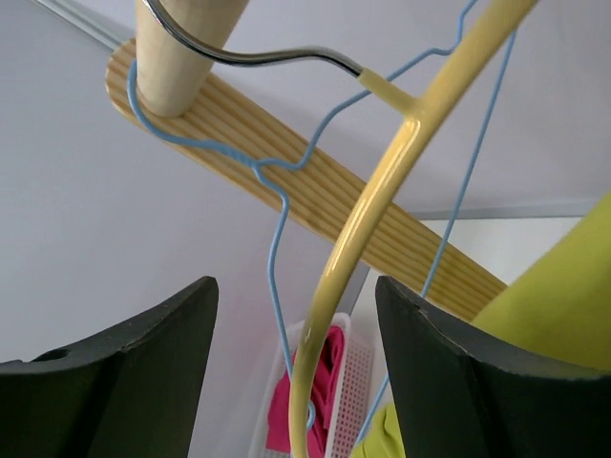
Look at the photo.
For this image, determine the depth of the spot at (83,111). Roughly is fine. about 28 in
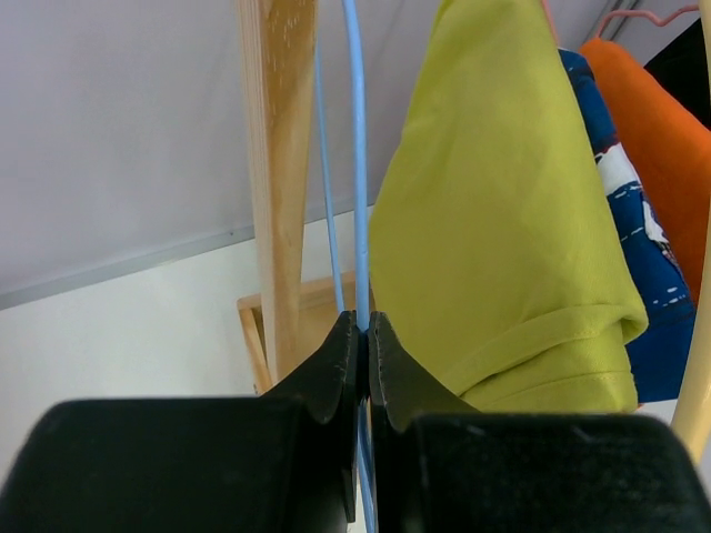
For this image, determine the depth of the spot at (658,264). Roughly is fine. about 11 in
